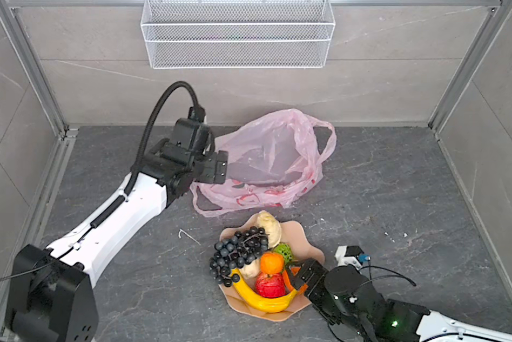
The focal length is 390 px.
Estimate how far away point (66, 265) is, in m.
0.461
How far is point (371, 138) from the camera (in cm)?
120.6
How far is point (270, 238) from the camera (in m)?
0.882
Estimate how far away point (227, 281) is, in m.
0.841
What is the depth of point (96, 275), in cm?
48.8
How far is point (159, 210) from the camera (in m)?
0.596
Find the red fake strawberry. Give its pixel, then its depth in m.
(269, 284), 0.832 m
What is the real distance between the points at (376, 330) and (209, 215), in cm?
49.9
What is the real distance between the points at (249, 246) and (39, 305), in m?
0.454
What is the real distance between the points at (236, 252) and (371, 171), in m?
0.498
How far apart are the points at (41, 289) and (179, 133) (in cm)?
30.5
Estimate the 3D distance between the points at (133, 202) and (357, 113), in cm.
91.2
